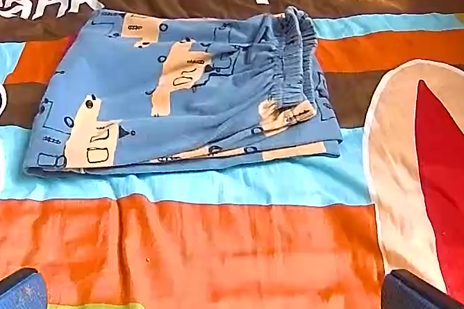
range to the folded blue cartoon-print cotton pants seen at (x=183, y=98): 39.9 cm
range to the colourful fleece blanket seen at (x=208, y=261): 31.4 cm
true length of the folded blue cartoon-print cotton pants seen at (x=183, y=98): 22.4 cm
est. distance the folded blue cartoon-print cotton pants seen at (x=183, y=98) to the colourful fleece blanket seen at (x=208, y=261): 13.9 cm
